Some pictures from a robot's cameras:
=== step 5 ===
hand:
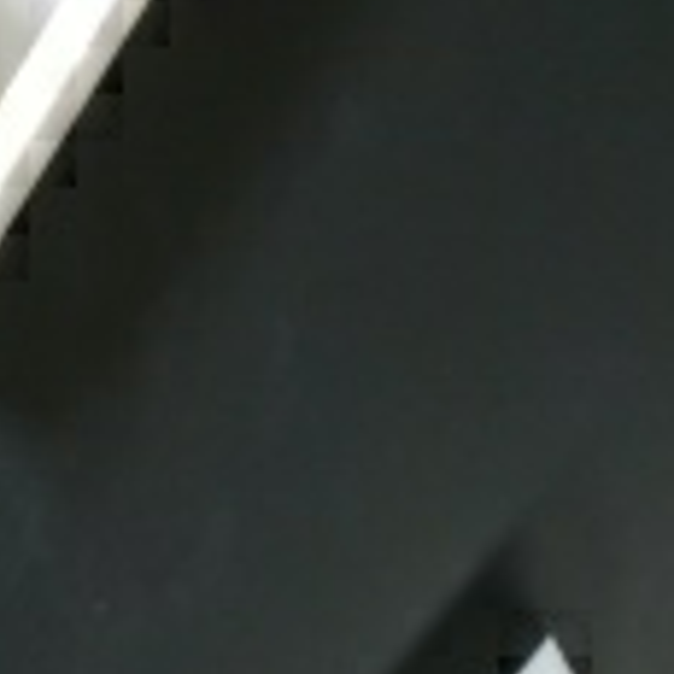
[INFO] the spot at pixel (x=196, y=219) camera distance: 20.4 cm
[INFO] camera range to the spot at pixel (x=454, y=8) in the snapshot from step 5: 20.6 cm
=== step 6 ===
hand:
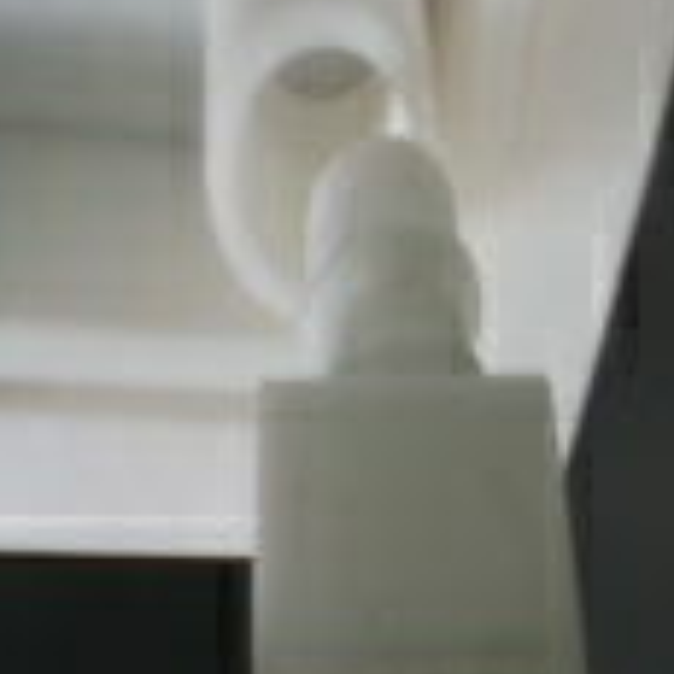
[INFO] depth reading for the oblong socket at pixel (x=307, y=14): 11.5 cm
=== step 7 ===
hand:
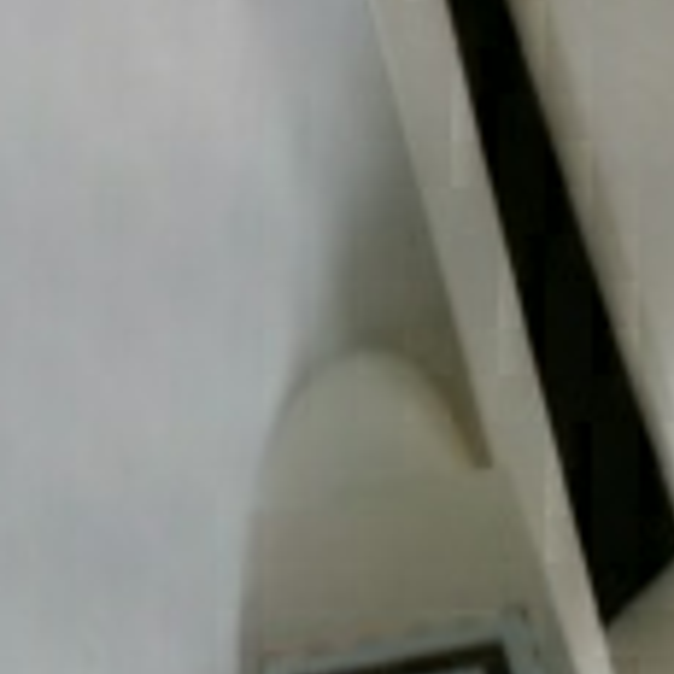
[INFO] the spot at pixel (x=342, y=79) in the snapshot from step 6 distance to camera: 14.1 cm
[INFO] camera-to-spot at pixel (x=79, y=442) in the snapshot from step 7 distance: 13.1 cm
